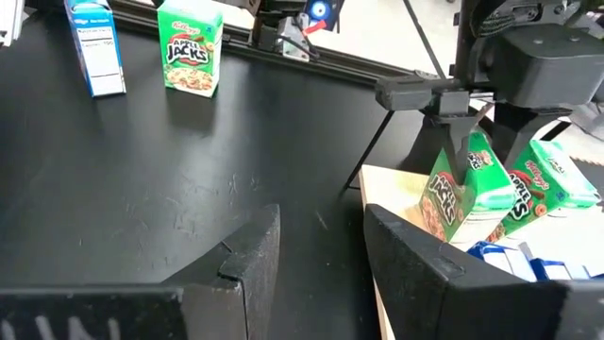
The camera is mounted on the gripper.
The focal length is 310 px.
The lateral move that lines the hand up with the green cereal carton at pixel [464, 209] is 13.4 centimetres right.
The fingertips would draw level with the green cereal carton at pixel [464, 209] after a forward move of 14.5 centimetres.
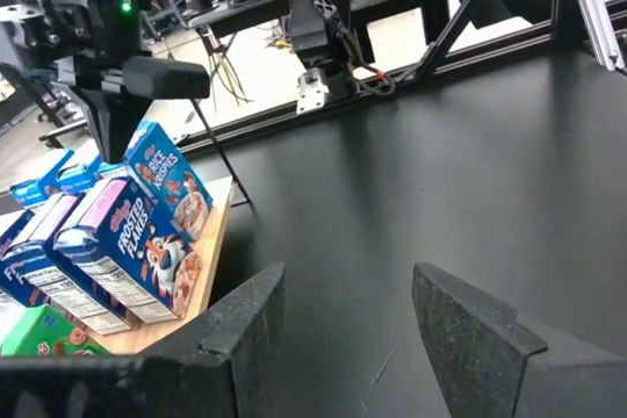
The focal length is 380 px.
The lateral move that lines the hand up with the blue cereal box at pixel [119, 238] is 16.3 centimetres left.
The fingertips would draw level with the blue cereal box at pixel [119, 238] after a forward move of 16.7 centimetres.
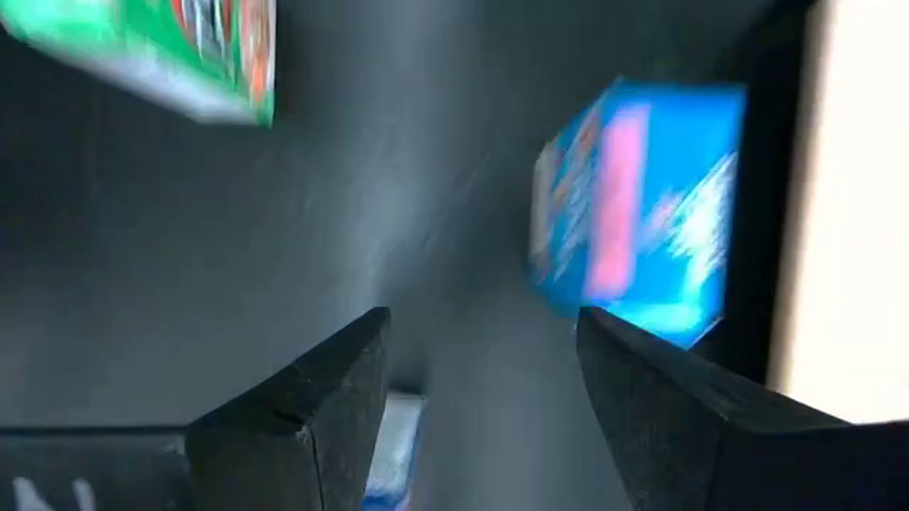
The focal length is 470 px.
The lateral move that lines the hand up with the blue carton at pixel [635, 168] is 4.4 centimetres right.
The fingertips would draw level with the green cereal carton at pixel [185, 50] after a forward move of 9.5 centimetres.
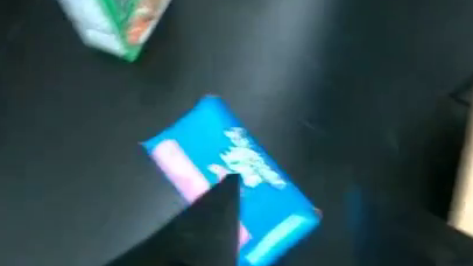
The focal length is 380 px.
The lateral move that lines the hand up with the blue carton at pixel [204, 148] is 3.8 centimetres left.
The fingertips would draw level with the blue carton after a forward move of 5.6 centimetres.
